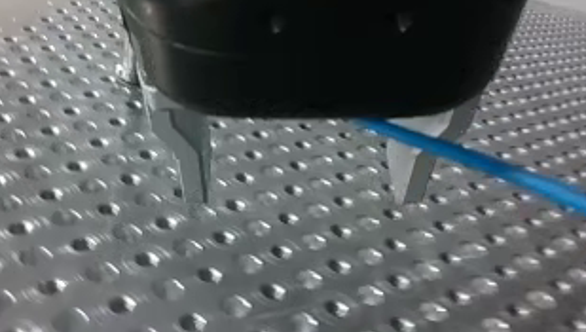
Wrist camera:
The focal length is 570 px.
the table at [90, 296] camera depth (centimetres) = 15.7
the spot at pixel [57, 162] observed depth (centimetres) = 20.8
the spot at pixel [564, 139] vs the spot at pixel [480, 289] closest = spot at pixel [480, 289]
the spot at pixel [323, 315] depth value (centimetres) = 17.2
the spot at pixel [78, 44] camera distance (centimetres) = 30.7
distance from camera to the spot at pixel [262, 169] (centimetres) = 23.7
